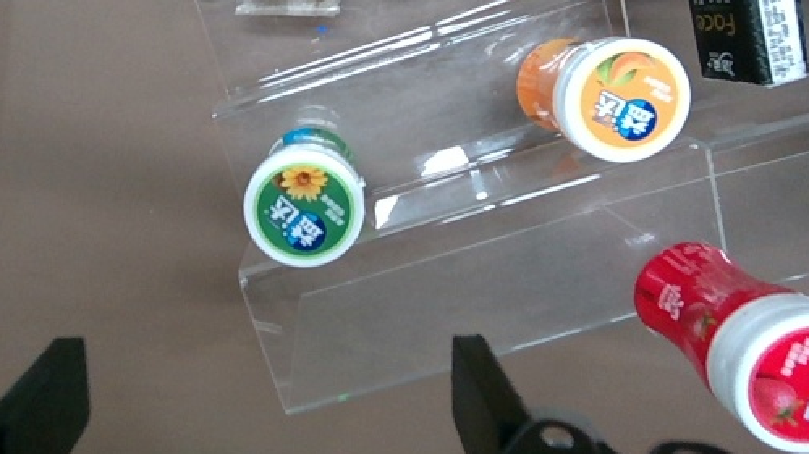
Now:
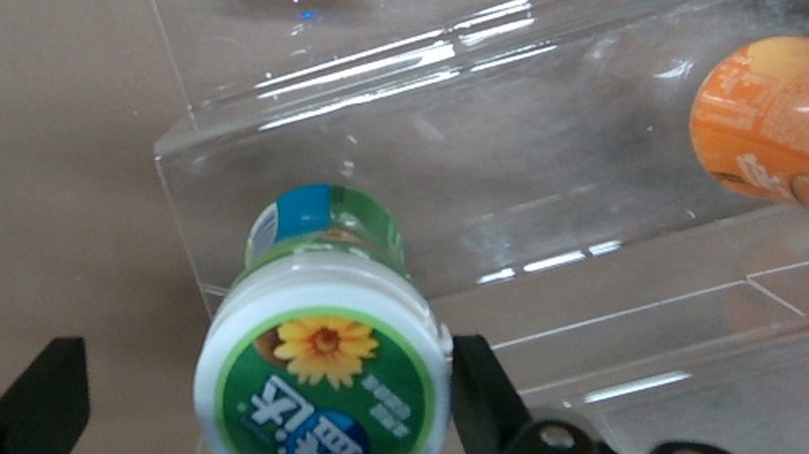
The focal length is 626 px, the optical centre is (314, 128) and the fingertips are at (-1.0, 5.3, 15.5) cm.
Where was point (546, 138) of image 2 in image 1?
[436, 99]
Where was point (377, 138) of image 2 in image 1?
[341, 102]
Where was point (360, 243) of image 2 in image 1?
[324, 143]
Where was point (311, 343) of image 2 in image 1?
[297, 179]
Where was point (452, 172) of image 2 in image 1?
[383, 120]
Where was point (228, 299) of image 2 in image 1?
[260, 165]
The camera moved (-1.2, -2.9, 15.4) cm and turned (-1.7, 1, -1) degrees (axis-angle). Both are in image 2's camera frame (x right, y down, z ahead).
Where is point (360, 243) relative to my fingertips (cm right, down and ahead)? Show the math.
Match in image 1: (324, 143)
Lens distortion: small
With the camera's turn undone = (324, 143) rotated by (1.7, -1, 1) degrees = (313, 124)
Parallax in y = 124 - 243 = -119 px
Pixels from centre = 124 - 128 = -4 px
Depth = (focal length * move down - pixels from centre * move ahead) / parallax = (626 * (-2.9) - (-4) * 15.4) / (-119) = (-1815.4 - (-61.6)) / (-119) = -1753.8 / (-119) = 14.7 cm
Right of the camera = (x - centre x) * depth / focal length = (360 - 314) * 14.7 / 626 = 1.1 cm
Down from the camera = (y - centre y) * depth / focal length = (243 - 128) * 14.7 / 626 = 2.7 cm
Offset = (right, down, depth) - fingertips = (1.1, 2.7, 14.7) - (-1.0, 5.3, 15.5) = (2.1, -2.6, -0.8) cm
Is that point where the fingertips would close? no
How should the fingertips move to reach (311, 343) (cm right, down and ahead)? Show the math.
Match in image 1: (297, 179)
Lens distortion: small
With the camera's turn undone = (297, 179) rotated by (1.7, -1, 1) degrees = (285, 160)
Parallax in y = 160 - 343 = -183 px
Pixels from centre = 160 - 128 = 32 px
Depth = (focal length * move down - pixels from centre * move ahead) / parallax = (626 * (-2.9) - 32 * 15.4) / (-183) = (-1815.4 - 492.8) / (-183) = -2308.2 / (-183) = 12.6 cm
Right of the camera = (x - centre x) * depth / focal length = (311 - 314) * 12.6 / 626 = -0.1 cm
Down from the camera = (y - centre y) * depth / focal length = (343 - 128) * 12.6 / 626 = 4.3 cm
Offset = (right, down, depth) - fingertips = (-0.1, 4.3, 12.6) - (-1.0, 5.3, 15.5) = (0.9, -1.0, -2.9) cm
Is that point where the fingertips would close? maybe
